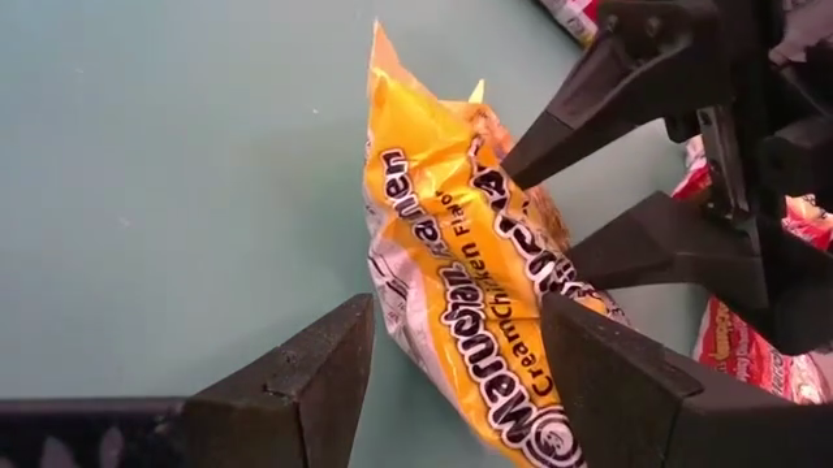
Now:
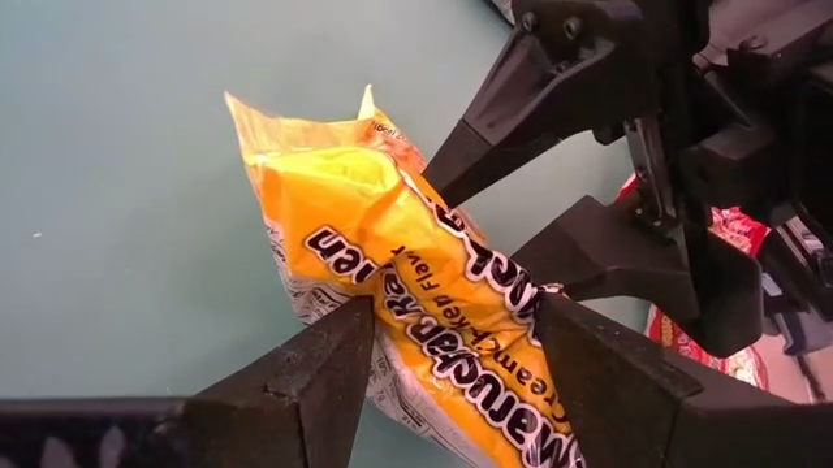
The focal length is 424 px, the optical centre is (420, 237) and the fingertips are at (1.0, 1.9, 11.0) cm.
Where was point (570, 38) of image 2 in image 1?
[651, 35]
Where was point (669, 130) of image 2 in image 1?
[744, 121]
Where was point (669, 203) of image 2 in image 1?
[742, 196]
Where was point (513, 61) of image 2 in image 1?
[596, 57]
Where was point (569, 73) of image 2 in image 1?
[647, 66]
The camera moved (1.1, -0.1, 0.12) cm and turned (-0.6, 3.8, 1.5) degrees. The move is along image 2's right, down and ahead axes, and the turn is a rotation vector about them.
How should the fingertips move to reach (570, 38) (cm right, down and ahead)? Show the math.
In image 1: (651, 35)
Lens distortion: small
Without the rotation = (651, 35) rotated by (0.6, -3.8, -1.5) degrees = (612, 31)
Shift in x = 612 - 570 = 42 px
Pixels from centre = 612 - 420 = 192 px
Depth = (focal length · move right - pixels from centre · move ahead) / shift = (424 · 1.1 - 192 · 0.12) / 42 = (466.4 - 23.04) / 42 = 443.36 / 42 = 10.6 cm
Right of the camera = (x - centre x) · depth / focal length = (570 - 420) · 10.6 / 424 = 3.8 cm
Down from the camera = (y - centre y) · depth / focal length = (38 - 237) · 10.6 / 424 = -5.0 cm
From the fingertips = (right, down, depth) - fingertips = (3.8, -5.0, 10.6) - (1.0, 1.9, 11.0) = (2.8, -6.9, -0.4) cm
Would closing now pinch that exact spot? no
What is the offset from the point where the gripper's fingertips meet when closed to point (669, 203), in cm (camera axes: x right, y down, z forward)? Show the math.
In image 1: (742, 196)
Lens distortion: small
Without the rotation = (742, 196) rotated by (0.6, -3.8, -1.5) degrees = (699, 186)
Shift in x = 699 - 669 = 30 px
Pixels from centre = 699 - 420 = 279 px
Depth = (focal length · move right - pixels from centre · move ahead) / shift = (424 · 1.1 - 279 · 0.12) / 30 = (466.4 - 33.48) / 30 = 432.92 / 30 = 14.4 cm
Right of the camera ≈ 8.6 cm
Down from the camera ≈ -1.2 cm
From the fingertips = (right, down, depth) - fingertips = (8.6, -1.2, 14.4) - (1.0, 1.9, 11.0) = (7.6, -3.1, 3.4) cm
Would closing now pinch that exact spot? no
